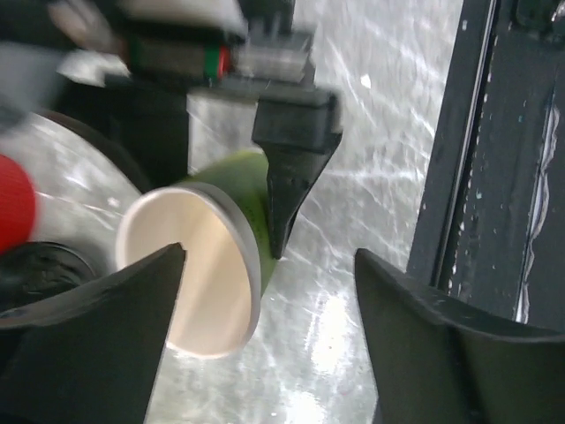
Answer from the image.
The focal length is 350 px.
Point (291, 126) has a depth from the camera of 9 centimeters.
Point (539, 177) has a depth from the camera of 31 centimeters.
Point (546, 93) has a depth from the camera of 32 centimeters.
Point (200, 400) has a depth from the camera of 28 centimeters.
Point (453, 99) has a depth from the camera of 32 centimeters.
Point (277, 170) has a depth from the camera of 13 centimeters.
